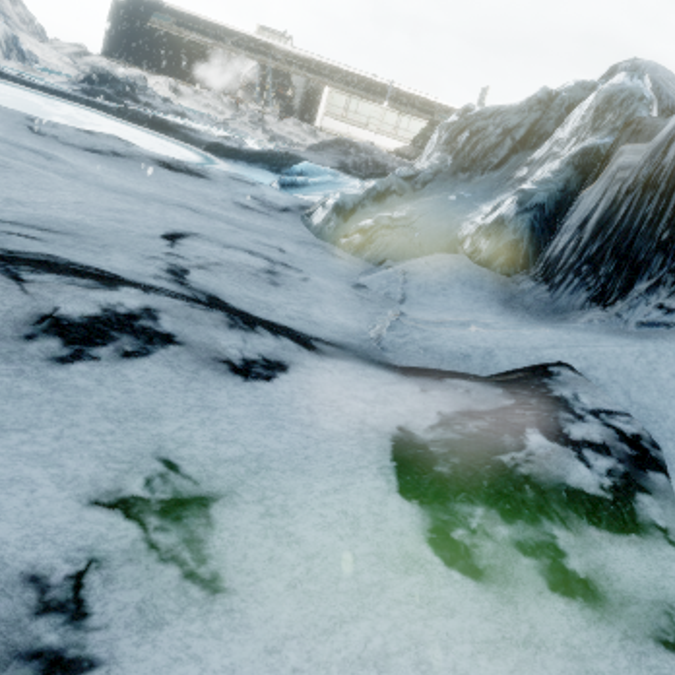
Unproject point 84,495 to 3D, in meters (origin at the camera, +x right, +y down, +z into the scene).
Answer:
(-0.92, 0.58, 2.51)

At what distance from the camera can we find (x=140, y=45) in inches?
1628

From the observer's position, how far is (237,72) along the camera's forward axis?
41.2 metres

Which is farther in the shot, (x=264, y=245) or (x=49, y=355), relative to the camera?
(x=264, y=245)

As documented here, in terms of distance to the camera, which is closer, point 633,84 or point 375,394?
point 375,394

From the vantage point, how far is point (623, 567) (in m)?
2.85

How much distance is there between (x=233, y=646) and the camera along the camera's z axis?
2159 millimetres

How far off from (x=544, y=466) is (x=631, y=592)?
2.70 ft

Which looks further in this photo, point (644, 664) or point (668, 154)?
point (668, 154)

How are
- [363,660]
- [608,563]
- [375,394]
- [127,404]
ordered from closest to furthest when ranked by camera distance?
[363,660]
[608,563]
[127,404]
[375,394]

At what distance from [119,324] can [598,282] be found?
5.27 m

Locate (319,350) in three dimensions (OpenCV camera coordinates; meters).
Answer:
(-0.11, 0.09, 4.75)

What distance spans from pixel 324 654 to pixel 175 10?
1894 inches

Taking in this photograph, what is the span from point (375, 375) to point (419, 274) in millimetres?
4182

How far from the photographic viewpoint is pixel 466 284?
8.10 metres

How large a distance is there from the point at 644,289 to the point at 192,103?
116 feet

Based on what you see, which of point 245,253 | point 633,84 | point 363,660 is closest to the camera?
point 363,660

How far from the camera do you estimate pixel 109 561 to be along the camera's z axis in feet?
7.56

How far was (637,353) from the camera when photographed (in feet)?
16.9

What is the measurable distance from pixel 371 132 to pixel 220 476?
41.8 m

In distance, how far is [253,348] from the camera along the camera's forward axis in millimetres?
4154

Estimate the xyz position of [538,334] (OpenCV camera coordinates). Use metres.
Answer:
(2.01, -0.03, 5.94)

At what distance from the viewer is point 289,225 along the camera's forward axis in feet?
36.5
